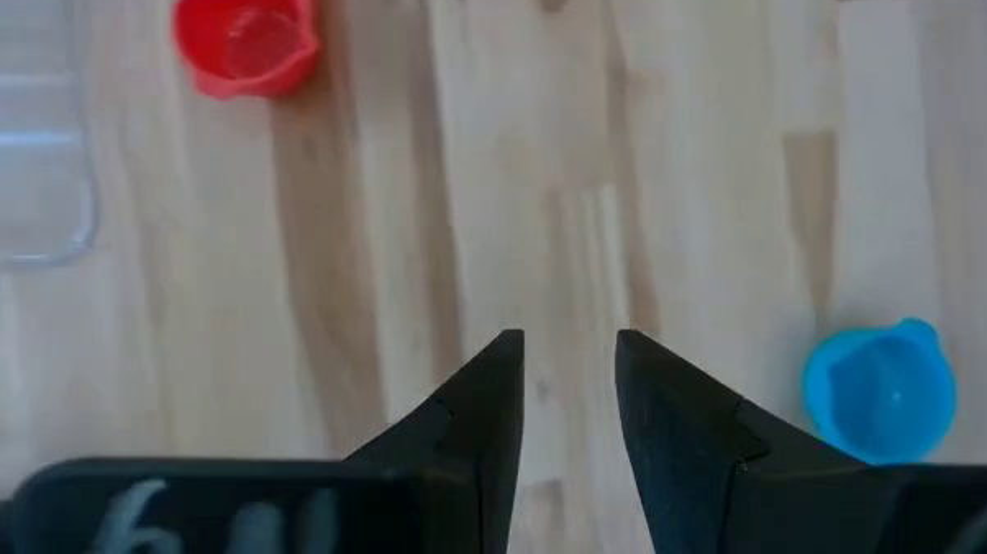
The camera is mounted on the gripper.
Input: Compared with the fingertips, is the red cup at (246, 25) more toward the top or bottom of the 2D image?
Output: top
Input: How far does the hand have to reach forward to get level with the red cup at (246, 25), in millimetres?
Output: about 189mm
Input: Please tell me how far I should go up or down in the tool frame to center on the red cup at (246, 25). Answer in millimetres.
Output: 77mm up
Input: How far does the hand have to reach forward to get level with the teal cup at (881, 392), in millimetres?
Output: about 132mm
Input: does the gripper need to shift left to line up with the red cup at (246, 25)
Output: yep
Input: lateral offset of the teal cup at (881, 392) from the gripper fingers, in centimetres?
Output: 16.8cm to the right
